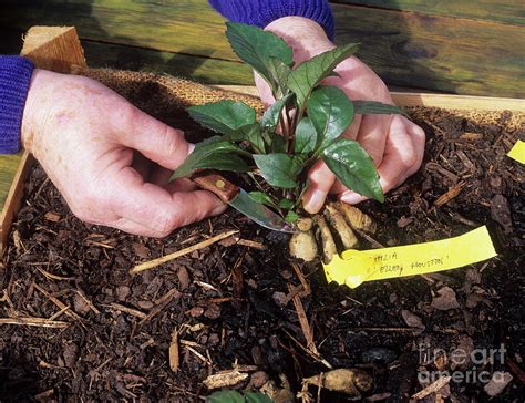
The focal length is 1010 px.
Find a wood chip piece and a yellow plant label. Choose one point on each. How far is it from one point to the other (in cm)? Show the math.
Wood chip piece: at (181, 252), depth ~ 65.7 cm
Yellow plant label: at (409, 259), depth ~ 64.3 cm
Gap across the image ~ 14.7 cm
Depth gap = 65.7 - 64.3 = 1.4 cm
Total distance = sqrt(gap across the image**2 + depth gap**2) = sqrt(14.7**2 + 1.4**2) = 14.8 cm
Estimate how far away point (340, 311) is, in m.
0.630
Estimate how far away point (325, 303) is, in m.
0.633
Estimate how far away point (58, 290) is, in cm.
65.5
